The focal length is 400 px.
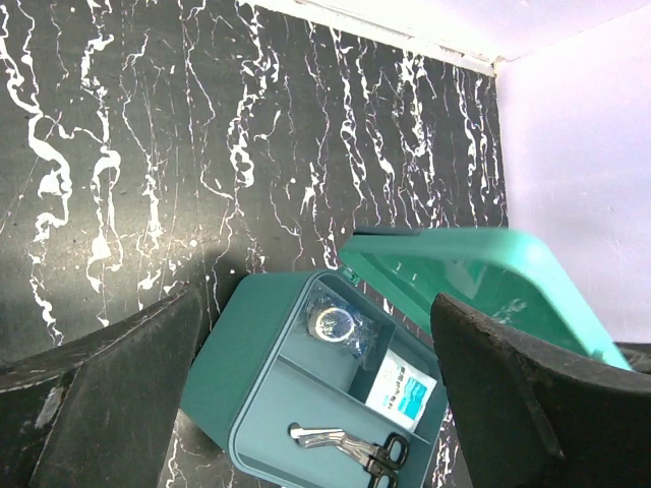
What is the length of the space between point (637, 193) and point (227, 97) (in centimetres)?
64.1

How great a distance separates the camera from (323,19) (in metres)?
0.491

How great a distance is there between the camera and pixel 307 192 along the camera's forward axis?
0.464 m

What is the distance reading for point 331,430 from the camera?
0.337 metres

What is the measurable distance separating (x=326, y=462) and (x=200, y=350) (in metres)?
0.149

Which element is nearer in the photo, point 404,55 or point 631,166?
point 404,55

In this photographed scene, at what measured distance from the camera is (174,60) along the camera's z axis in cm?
37.6

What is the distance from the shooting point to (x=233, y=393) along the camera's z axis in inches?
11.08

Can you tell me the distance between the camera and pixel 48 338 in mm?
306

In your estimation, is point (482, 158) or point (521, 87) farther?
point (521, 87)

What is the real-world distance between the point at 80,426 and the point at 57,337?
0.286m

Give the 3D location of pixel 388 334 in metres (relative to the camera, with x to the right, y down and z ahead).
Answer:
(0.063, 0.080, 0.360)

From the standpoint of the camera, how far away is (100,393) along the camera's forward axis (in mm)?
82

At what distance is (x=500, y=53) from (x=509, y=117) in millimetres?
119

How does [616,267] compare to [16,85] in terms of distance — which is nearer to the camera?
[16,85]

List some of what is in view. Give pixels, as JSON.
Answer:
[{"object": "clear wrapper", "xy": [331, 323]}]

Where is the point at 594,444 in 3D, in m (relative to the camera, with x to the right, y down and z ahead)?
(0.042, 0.030, 0.060)

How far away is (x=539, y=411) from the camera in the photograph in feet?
0.243
